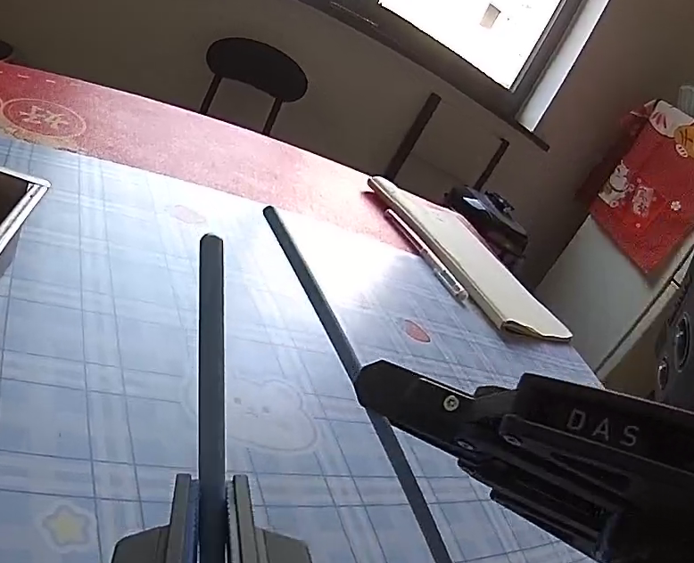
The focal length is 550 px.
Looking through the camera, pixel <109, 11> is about 104 centimetres away.
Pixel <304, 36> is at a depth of 129 centimetres.
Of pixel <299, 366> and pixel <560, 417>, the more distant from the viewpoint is pixel <299, 366>.
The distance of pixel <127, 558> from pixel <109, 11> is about 125 centimetres.
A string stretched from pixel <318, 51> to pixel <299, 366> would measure 122 centimetres.
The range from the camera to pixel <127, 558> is 8 centimetres.
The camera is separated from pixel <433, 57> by 160 centimetres.
